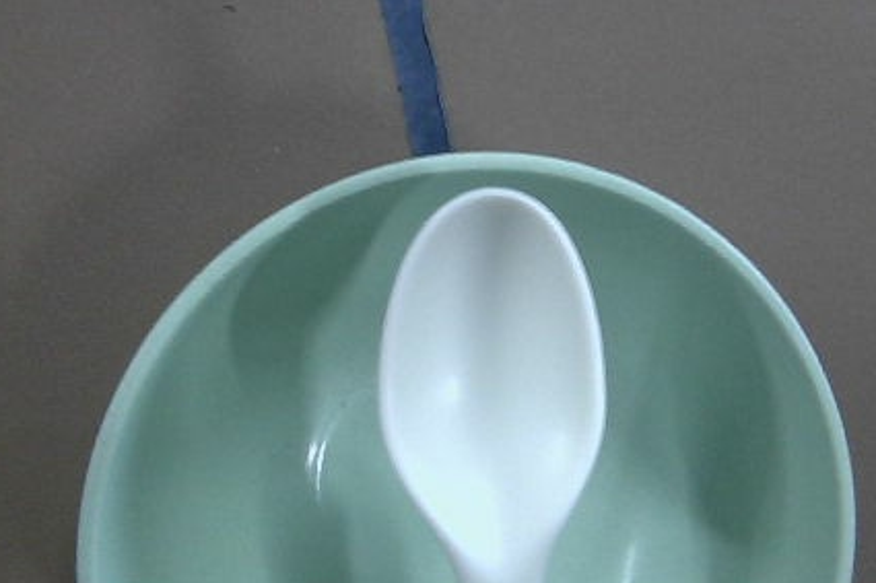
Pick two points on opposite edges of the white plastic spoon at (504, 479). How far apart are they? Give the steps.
Real span: about 2.9 cm
Opposite edges: (400, 479), (588, 479)
Apparent span = 588 - 400 = 188 px
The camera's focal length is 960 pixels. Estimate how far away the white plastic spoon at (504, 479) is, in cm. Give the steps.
Distance = focal length * real span / apparent span = 960 * 2.9 / 188 = 14.8 cm
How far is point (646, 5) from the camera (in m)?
0.225
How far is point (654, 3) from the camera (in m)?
0.225
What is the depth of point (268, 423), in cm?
19.6
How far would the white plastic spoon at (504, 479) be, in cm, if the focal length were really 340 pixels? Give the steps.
Distance = focal length * real span / apparent span = 340 * 2.9 / 188 = 5.2 cm
